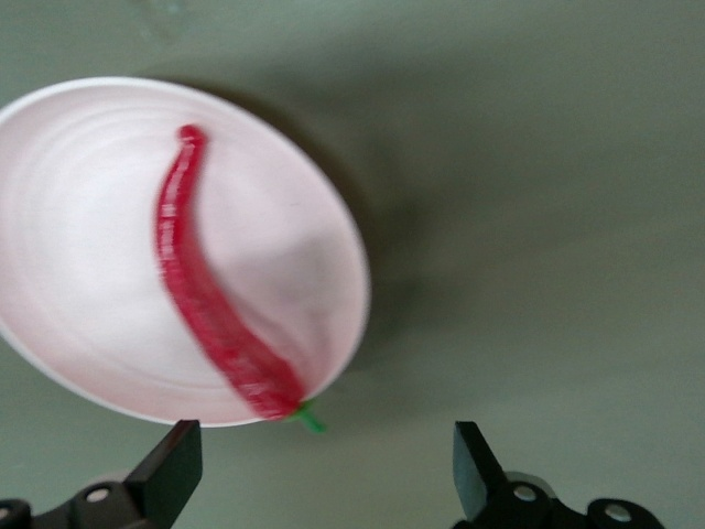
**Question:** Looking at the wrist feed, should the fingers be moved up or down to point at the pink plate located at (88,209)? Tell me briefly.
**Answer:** Looks like up.

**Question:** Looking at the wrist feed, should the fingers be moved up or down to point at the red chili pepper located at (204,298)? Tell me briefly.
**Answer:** Looks like up.

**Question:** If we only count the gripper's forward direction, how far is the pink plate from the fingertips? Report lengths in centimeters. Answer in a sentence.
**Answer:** That'd be 5.7 cm.

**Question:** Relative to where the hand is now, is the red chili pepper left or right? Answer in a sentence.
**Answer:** I'm going with left.

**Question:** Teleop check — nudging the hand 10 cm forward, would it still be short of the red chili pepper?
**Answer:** no

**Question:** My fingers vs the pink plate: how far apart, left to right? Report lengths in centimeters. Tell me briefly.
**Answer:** Best guess: 12.4 cm left.

